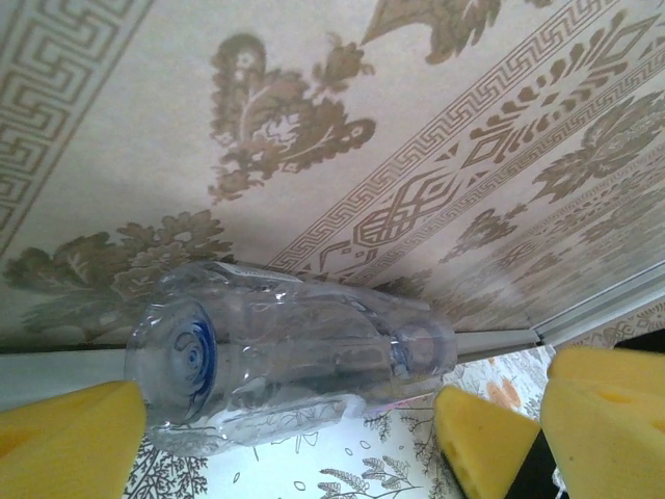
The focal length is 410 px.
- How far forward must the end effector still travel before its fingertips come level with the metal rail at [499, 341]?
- 30.5 cm.
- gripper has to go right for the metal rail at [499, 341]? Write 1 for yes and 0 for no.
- 1
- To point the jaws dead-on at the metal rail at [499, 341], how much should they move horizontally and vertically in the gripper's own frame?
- Right: 18.6 cm and down: 22.7 cm.
